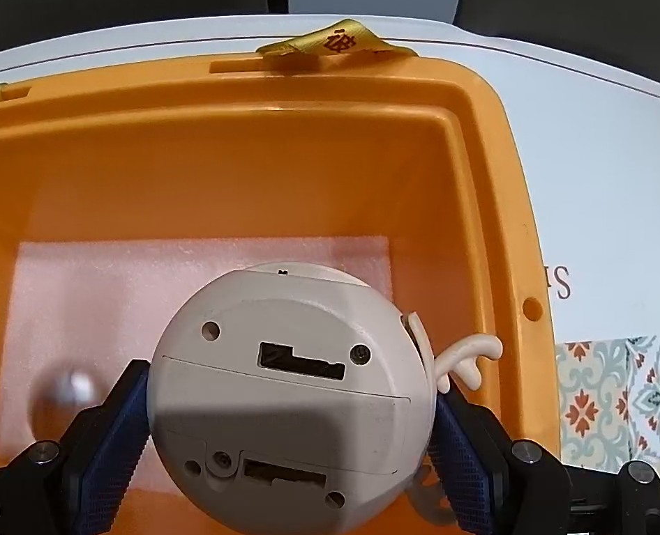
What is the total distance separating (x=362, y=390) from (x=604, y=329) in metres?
0.269

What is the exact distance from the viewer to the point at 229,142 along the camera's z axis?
166mm

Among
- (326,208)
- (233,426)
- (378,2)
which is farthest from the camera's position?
(378,2)

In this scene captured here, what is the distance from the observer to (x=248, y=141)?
166 millimetres

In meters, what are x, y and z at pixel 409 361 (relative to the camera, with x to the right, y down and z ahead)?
(0.018, 0.020, 0.091)

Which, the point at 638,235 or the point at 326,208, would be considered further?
the point at 638,235

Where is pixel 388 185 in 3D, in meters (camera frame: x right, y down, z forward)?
(0.028, -0.038, 0.198)

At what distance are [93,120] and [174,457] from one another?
0.133 m

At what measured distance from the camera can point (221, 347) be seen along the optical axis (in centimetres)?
9.1

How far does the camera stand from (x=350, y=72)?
0.145m

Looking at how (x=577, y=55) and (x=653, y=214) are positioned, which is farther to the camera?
(x=577, y=55)

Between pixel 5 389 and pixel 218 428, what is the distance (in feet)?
0.759

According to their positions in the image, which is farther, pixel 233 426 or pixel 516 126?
pixel 516 126

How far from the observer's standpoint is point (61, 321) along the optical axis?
23.6 cm

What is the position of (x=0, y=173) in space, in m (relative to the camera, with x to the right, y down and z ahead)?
(-0.165, -0.047, 0.167)

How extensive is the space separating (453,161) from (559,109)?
27.3 centimetres

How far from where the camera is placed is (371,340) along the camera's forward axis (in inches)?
3.52

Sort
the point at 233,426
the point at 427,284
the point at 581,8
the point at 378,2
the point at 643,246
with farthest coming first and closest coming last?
the point at 378,2 → the point at 581,8 → the point at 643,246 → the point at 427,284 → the point at 233,426

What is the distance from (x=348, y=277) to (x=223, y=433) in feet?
0.147

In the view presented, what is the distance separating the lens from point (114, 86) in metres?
0.138

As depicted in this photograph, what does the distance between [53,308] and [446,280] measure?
23.8 centimetres

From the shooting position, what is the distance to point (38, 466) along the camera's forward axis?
0.062 metres

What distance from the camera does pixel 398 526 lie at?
16.3 cm
